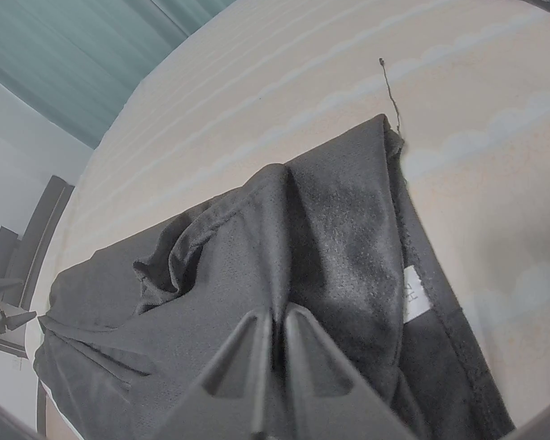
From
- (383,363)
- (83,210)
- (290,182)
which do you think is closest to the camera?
(383,363)

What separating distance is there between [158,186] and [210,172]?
0.100 m

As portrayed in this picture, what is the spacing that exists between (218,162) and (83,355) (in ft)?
0.848

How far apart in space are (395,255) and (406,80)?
12.5 centimetres

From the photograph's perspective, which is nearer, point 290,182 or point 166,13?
point 290,182

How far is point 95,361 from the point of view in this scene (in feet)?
0.583

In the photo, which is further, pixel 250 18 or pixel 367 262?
pixel 250 18

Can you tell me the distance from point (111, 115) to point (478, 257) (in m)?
2.465

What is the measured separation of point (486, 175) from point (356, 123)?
0.277ft

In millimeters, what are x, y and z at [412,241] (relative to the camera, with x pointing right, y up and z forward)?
(62, -11, 97)

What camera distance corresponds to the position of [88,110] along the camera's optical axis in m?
1.607

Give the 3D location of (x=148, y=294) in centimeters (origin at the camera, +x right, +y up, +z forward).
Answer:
(-9.9, -6.1, 16.9)

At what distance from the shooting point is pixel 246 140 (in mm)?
203

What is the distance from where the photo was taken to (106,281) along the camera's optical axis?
0.231m

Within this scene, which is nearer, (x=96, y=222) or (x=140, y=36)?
(x=96, y=222)

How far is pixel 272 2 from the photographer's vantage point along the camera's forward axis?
408 millimetres

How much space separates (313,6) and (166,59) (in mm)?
1023

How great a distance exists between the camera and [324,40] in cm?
20.7

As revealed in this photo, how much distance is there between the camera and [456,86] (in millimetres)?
109

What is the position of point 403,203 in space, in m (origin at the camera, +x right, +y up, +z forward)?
(0.063, 0.007, 0.104)

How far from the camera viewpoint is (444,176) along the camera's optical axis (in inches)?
3.95

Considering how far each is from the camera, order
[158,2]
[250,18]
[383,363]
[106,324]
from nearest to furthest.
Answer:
[383,363], [106,324], [250,18], [158,2]

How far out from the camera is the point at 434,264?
89mm
